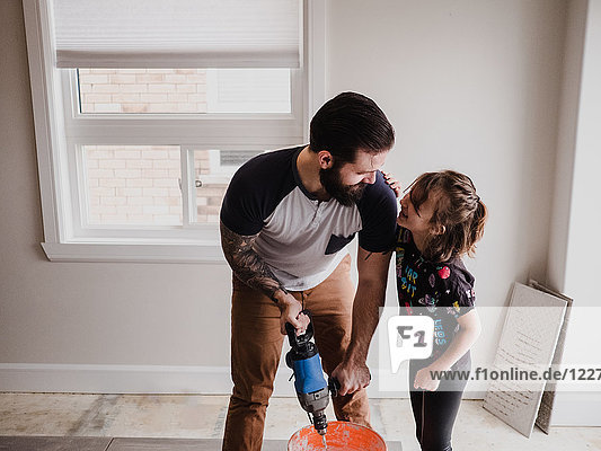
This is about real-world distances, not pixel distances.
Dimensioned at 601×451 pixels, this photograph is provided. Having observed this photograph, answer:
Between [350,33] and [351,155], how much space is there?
1.05m

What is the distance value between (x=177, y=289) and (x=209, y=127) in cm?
77

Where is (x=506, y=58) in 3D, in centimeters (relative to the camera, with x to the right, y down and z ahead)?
(87, -70, 221)

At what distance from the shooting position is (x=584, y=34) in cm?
203

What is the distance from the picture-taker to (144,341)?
2.57 metres

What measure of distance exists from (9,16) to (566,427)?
119 inches

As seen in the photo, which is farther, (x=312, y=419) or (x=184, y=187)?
(x=184, y=187)

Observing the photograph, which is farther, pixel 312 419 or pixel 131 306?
pixel 131 306

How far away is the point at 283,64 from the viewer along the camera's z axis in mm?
2269

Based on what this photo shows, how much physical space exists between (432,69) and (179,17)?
1093mm

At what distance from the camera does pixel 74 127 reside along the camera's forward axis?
2.45 meters

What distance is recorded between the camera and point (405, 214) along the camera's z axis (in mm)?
1607

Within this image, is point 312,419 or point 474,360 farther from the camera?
point 474,360

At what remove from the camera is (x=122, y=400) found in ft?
8.38

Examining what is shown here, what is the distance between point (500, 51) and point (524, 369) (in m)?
1.38

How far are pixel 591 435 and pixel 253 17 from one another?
2.30m

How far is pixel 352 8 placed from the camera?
7.24ft

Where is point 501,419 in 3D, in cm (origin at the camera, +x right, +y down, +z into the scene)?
(91, 88, 238)

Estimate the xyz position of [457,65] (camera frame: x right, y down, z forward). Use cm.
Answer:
(66, -67, 223)

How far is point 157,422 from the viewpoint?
2391mm

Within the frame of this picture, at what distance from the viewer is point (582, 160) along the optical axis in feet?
6.96
